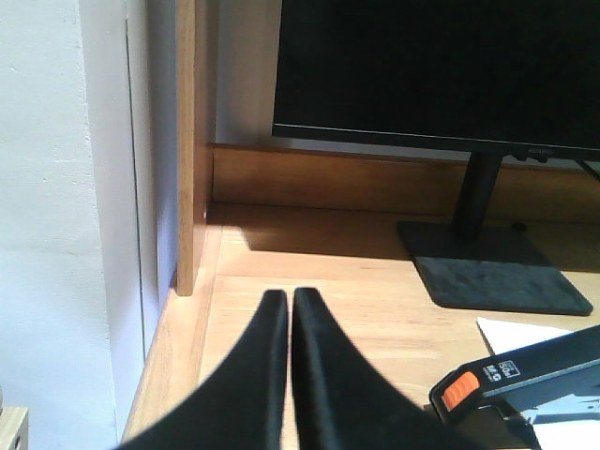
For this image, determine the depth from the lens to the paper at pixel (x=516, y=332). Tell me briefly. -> About 449 millimeters from the camera.
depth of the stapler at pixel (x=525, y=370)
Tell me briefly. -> Roughly 323 millimeters from the viewpoint.
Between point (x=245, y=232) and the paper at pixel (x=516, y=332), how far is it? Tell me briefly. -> Roughly 317 millimeters.
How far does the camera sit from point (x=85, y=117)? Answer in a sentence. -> The depth is 373 millimeters.
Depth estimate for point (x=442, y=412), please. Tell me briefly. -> 334 millimeters.
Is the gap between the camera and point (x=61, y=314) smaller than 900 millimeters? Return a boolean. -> true
